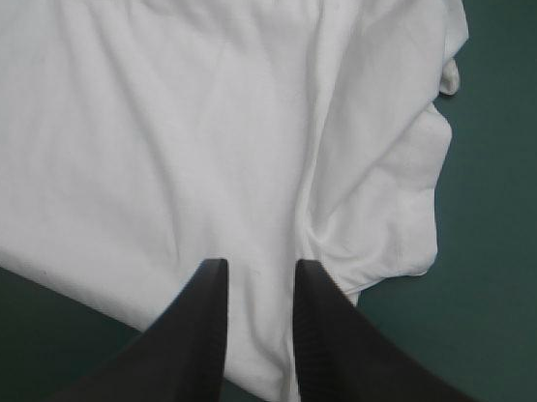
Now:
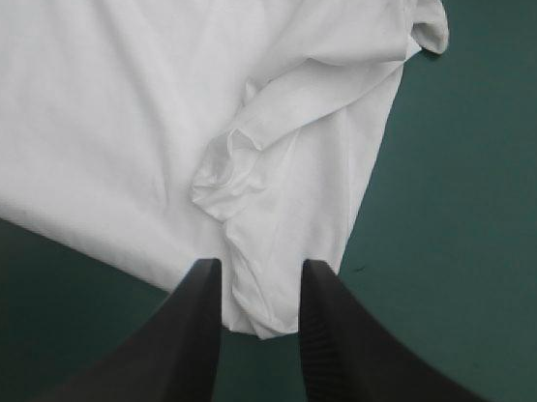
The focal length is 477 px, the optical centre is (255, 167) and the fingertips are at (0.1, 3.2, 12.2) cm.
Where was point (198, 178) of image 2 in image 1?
[208, 231]
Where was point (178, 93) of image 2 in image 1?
[190, 148]
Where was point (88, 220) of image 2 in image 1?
[103, 279]
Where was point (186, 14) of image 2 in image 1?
[196, 72]
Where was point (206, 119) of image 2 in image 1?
[217, 172]
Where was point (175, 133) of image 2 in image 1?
[188, 187]
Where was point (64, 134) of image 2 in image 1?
[84, 196]
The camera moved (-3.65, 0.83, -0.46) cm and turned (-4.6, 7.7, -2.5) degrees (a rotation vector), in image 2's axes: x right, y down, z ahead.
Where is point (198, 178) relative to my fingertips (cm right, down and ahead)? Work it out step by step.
In image 1: (208, 231)
Lens distortion: small
Without the rotation = (208, 231) rotated by (4.6, -7.7, 2.5) degrees = (141, 190)
Disparity in x = 141 - 198 = -57 px
Pixels from centre = 141 - 255 = -114 px
Depth = (focal length × move right - pixels from centre × move ahead) / disparity = (477 × (-3.65) - (-114) × (-0.46)) / (-57) = (-1741.05 - 52.44) / (-57) = -1793.49 / (-57) = 31.5 cm
Right of the camera = (x - centre x) × depth / focal length = (198 - 255) × 31.5 / 477 = -3.8 cm
Down from the camera = (y - centre y) × depth / focal length = (178 - 167) × 31.5 / 477 = 0.7 cm
From the fingertips = (right, down, depth) - fingertips = (-3.8, 0.7, 31.5) - (0.1, 3.2, 12.2) = (-3.9, -2.5, 19.3) cm
Would closing now pinch that exact spot? no
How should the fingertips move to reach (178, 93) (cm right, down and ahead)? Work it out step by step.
In image 1: (190, 148)
Lens distortion: small
Without the rotation = (190, 148) rotated by (4.6, -7.7, 2.5) degrees = (124, 104)
Disparity in x = 124 - 178 = -54 px
Pixels from centre = 124 - 255 = -131 px
Depth = (focal length × move right - pixels from centre × move ahead) / disparity = (477 × (-3.65) - (-131) × (-0.46)) / (-54) = (-1741.05 - 60.26) / (-54) = -1801.31 / (-54) = 33.4 cm
Right of the camera = (x - centre x) × depth / focal length = (178 - 255) × 33.4 / 477 = -5.4 cm
Down from the camera = (y - centre y) × depth / focal length = (93 - 167) × 33.4 / 477 = -5.2 cm
From the fingertips = (right, down, depth) - fingertips = (-5.4, -5.2, 33.4) - (0.1, 3.2, 12.2) = (-5.5, -8.4, 21.2) cm
Would closing now pinch that exact spot? no
